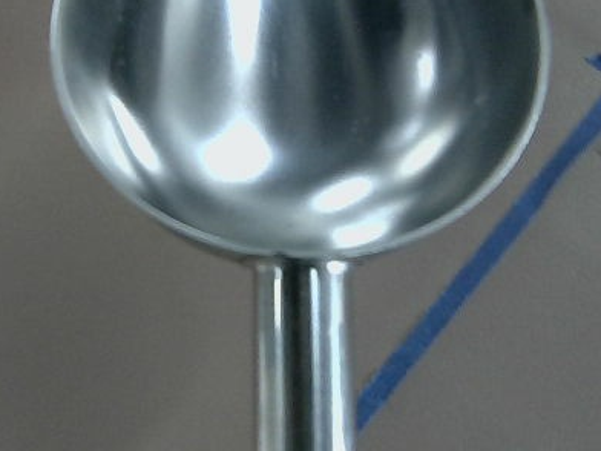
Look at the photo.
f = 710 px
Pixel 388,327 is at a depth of 31 centimetres.
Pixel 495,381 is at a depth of 31 centimetres.
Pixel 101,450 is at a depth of 30 centimetres.
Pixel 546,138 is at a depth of 33 centimetres.
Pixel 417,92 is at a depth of 15 centimetres.
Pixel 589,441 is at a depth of 30 centimetres.
